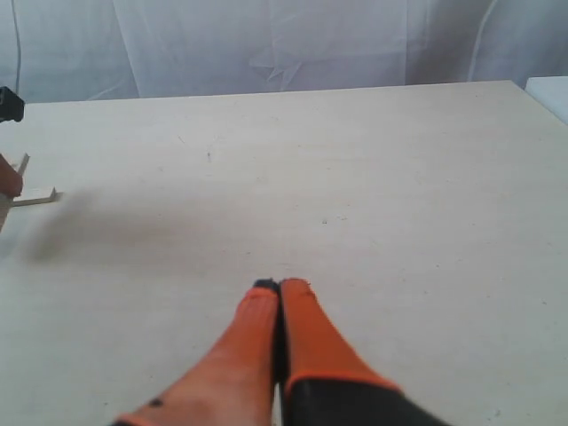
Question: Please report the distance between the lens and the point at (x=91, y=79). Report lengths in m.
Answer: It's about 0.769 metres away.

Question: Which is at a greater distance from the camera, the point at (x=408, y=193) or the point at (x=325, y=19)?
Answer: the point at (x=325, y=19)

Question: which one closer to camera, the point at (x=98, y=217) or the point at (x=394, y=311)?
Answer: The point at (x=394, y=311) is in front.

